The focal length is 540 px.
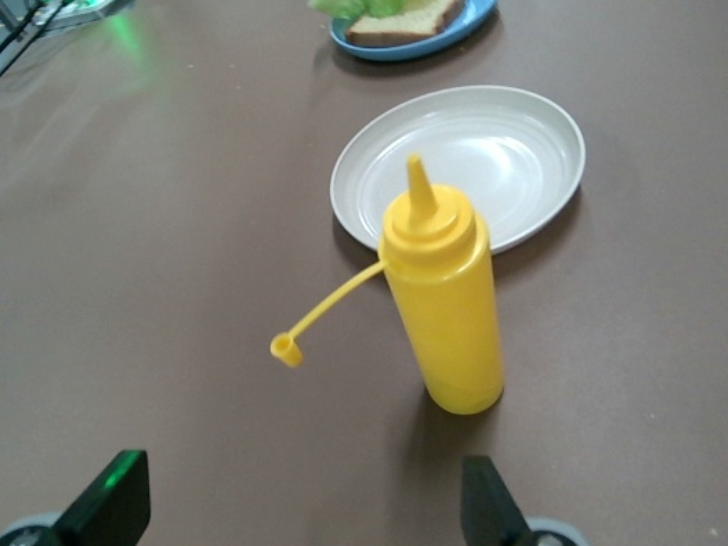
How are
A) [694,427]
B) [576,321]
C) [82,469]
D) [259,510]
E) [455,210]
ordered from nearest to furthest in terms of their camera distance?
[455,210]
[694,427]
[259,510]
[576,321]
[82,469]

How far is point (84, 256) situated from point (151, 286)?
0.355 ft

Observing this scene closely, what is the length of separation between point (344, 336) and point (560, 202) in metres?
0.173

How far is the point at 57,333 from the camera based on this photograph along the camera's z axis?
461 mm

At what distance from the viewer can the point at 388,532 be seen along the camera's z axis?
0.289 metres

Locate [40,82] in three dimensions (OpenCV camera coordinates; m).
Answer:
(-0.527, -0.311, 0.845)

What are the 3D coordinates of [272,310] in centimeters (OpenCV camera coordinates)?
(-7.1, 2.9, 41.1)

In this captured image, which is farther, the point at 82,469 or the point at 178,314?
the point at 178,314

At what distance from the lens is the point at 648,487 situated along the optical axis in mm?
270

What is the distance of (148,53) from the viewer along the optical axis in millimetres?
793

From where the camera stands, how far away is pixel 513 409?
1.026 ft

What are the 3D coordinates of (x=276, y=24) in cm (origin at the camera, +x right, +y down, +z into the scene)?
(-12.1, -34.3, 73.1)

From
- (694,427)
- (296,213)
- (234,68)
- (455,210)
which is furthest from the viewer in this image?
(234,68)

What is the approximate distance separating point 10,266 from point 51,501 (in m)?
0.293

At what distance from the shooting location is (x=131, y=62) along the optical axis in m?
0.789

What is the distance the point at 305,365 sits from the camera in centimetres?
37.1

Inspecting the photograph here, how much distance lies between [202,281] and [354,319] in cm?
15.0

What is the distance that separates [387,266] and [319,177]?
0.952 ft

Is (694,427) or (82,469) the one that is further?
(82,469)

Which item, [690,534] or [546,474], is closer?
[690,534]

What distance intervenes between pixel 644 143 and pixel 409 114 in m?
0.193

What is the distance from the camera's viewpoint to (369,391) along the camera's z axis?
1.133ft

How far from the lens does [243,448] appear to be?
0.343 m
